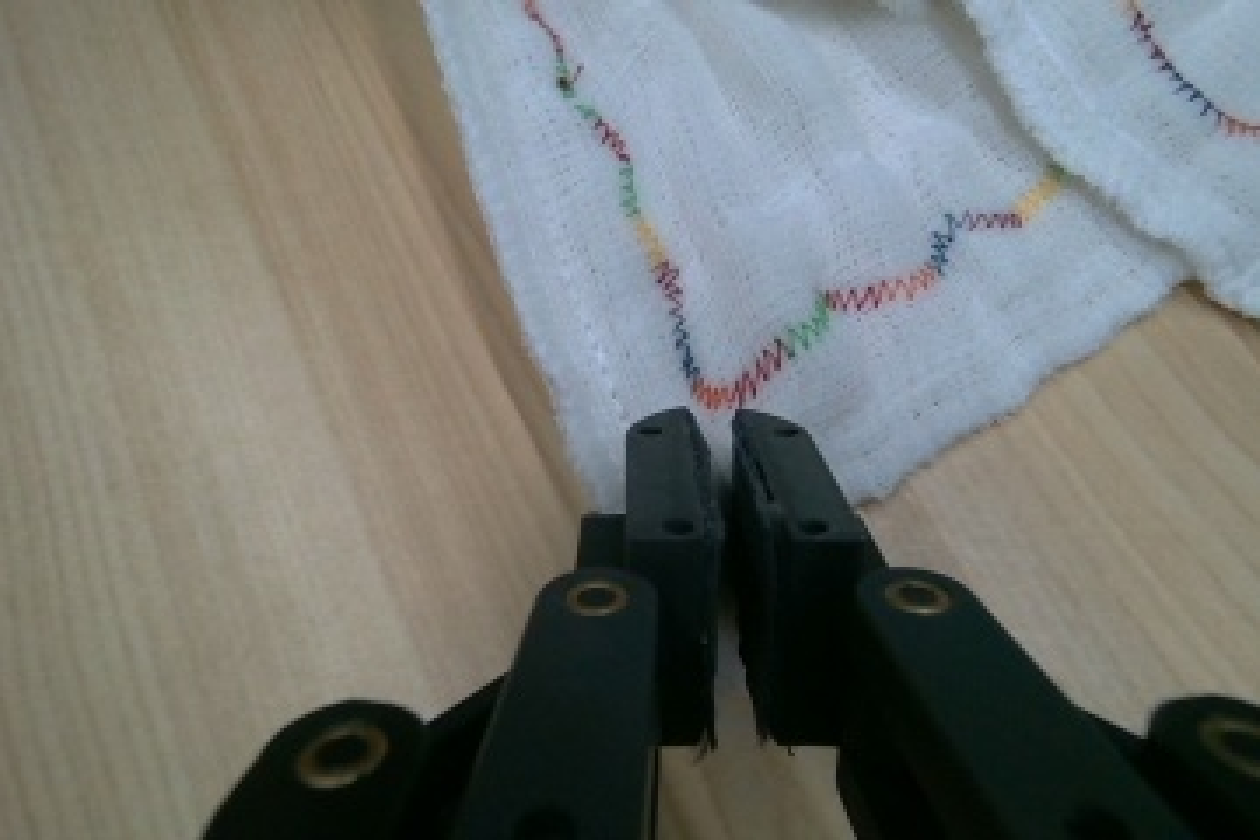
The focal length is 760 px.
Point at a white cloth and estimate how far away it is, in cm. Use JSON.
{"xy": [803, 246], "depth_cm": 11.3}
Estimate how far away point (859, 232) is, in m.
0.115
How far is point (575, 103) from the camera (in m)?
0.124
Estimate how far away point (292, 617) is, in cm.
10.6
